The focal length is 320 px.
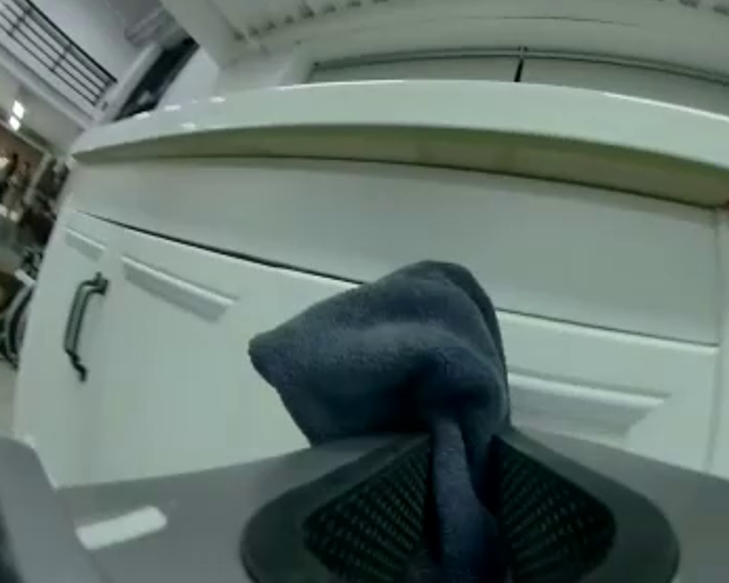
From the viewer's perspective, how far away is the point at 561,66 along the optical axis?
1.37 metres

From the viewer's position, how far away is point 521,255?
0.17 metres

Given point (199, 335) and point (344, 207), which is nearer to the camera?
point (344, 207)

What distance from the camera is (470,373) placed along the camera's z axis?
90mm

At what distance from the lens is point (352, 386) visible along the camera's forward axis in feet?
0.33

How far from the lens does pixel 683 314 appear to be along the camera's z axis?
0.377 ft

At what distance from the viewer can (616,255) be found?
14.0cm

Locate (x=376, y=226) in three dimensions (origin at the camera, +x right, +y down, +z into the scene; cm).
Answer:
(0.7, -4.4, 21.3)

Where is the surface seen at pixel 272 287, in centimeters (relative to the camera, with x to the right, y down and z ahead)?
(-6.7, -0.3, 23.8)

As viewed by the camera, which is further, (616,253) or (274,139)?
(274,139)

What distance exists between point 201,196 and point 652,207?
1.244 ft

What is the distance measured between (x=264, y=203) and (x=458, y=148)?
164mm

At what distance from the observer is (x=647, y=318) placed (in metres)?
0.12

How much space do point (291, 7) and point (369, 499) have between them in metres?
3.25

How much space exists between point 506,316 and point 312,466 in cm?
12.5

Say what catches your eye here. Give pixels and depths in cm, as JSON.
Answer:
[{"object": "cloth", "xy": [397, 354], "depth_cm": 9.6}]

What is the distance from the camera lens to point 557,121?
5.59 inches
